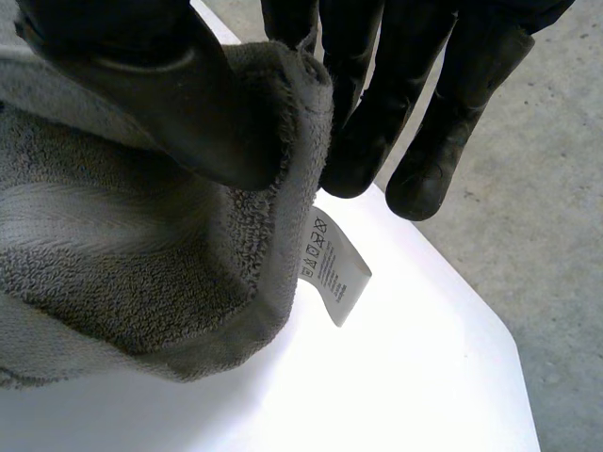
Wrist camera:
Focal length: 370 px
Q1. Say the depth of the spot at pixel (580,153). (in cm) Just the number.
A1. 56.2

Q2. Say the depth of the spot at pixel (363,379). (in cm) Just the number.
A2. 26.3

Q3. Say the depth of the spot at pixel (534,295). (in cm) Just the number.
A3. 63.4

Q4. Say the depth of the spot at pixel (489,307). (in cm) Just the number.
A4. 66.8

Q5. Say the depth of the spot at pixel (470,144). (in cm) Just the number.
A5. 62.1

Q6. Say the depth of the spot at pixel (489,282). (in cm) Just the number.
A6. 65.9

